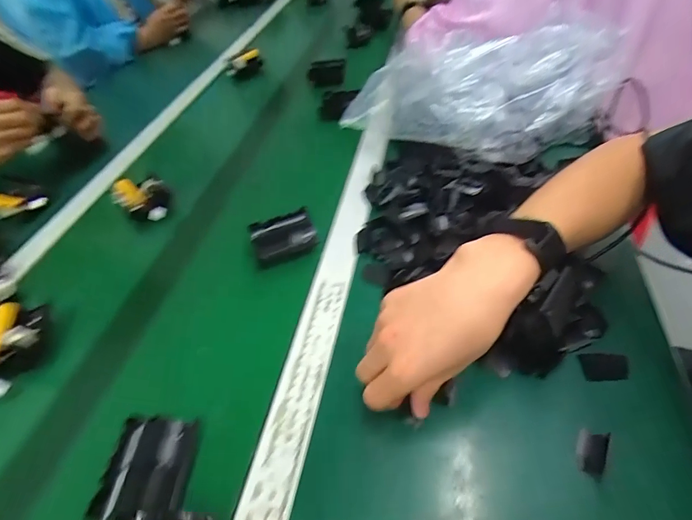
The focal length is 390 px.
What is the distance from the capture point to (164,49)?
1.214 m

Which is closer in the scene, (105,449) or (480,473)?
(480,473)

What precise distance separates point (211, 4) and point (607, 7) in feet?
3.844

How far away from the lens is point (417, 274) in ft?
1.351

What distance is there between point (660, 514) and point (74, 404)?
0.670m

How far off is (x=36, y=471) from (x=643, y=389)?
2.346ft

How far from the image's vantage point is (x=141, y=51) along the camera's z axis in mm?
1177

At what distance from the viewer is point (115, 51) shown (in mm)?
1054

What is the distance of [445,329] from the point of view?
270 millimetres

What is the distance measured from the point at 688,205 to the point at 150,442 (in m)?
0.471

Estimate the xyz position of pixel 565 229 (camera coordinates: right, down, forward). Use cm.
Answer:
(17.0, -2.4, 30.4)

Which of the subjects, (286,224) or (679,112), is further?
(679,112)

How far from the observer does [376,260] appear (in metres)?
0.447

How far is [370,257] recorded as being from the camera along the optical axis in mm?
454

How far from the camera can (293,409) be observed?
35.1 cm

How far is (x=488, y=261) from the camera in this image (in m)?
0.287

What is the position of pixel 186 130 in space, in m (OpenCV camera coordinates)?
(-0.465, -0.378, 1.148)

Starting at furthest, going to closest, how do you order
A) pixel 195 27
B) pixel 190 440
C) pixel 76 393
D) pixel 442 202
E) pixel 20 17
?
pixel 195 27 > pixel 20 17 > pixel 76 393 > pixel 442 202 > pixel 190 440

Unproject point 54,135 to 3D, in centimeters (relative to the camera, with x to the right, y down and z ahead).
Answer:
(-51.3, -21.9, 69.1)

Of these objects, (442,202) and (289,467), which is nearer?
(289,467)

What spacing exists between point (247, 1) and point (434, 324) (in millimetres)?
1370

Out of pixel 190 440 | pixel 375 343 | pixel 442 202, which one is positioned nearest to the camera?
pixel 375 343

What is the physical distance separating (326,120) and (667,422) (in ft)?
2.057
